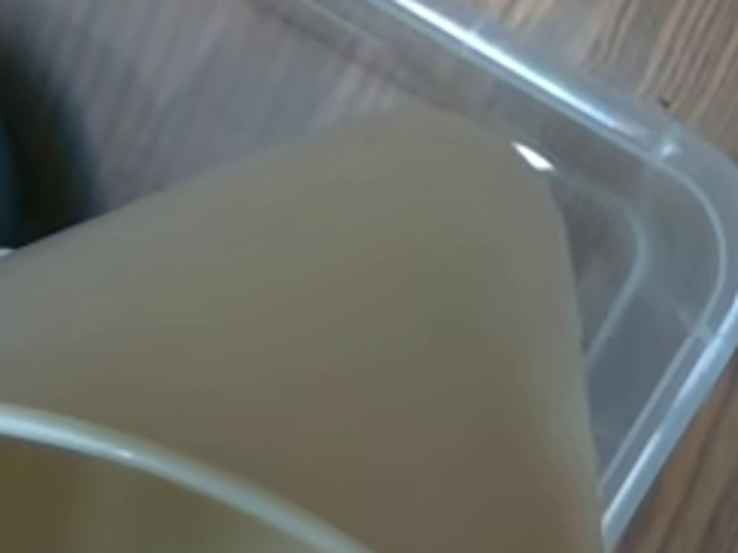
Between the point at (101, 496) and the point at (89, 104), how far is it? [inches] 9.7 in.
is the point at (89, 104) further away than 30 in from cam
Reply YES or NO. NO.
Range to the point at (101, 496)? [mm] 133 mm.
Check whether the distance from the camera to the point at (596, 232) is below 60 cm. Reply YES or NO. YES.
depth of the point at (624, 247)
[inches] 12.4 in.
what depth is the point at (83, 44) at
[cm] 35.8 cm.
